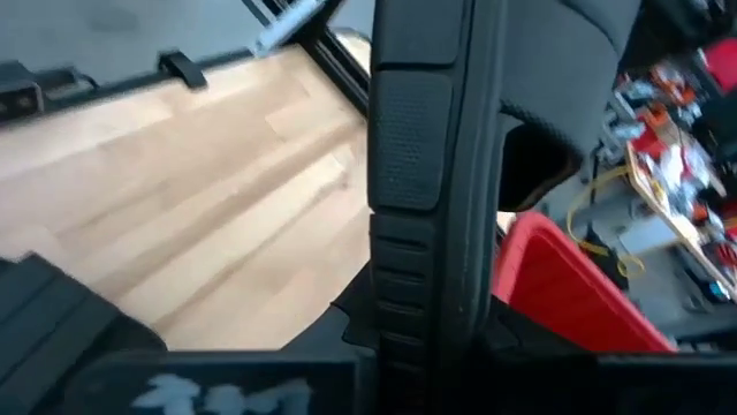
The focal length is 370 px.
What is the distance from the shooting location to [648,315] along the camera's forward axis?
3.039m

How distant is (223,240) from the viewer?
408 mm

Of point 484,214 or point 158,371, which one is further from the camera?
point 484,214

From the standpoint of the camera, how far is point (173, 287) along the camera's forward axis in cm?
35.7

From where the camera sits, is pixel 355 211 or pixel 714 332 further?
pixel 714 332

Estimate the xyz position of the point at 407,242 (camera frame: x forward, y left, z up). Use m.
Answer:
(0.069, -0.007, -0.006)

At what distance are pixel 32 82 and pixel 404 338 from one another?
1.367 feet

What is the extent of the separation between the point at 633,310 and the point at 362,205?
36.2cm

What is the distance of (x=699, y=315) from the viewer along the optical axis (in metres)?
2.839

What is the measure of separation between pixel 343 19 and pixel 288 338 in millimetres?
629

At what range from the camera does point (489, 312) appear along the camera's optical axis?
7.1 cm

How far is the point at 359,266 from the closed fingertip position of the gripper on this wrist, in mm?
395

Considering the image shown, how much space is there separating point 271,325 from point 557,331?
13.97 inches

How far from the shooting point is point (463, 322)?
67 millimetres

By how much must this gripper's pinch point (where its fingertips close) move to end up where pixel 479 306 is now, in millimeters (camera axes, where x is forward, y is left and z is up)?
(-41, -9, 1)

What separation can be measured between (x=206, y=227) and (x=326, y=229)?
15.2cm

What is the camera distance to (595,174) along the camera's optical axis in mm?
2836

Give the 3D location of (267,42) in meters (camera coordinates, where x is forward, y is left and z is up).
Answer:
(0.588, 0.162, 0.268)

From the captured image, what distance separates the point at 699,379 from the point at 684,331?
3788 millimetres

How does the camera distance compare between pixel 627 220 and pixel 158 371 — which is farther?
pixel 627 220

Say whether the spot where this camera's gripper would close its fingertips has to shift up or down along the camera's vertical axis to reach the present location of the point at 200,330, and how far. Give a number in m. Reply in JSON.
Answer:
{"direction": "down", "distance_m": 0.096}

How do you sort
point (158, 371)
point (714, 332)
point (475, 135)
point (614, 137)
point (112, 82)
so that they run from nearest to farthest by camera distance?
point (158, 371) < point (475, 135) < point (112, 82) < point (614, 137) < point (714, 332)

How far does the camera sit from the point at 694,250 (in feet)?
6.434

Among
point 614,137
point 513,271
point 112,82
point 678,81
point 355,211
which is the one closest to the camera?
point 513,271

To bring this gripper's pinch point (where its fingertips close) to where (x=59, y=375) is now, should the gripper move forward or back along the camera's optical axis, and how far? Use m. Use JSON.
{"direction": "forward", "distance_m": 0.133}

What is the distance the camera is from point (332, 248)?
0.488 m

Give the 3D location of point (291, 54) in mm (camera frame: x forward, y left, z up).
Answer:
(630, 133, 265)
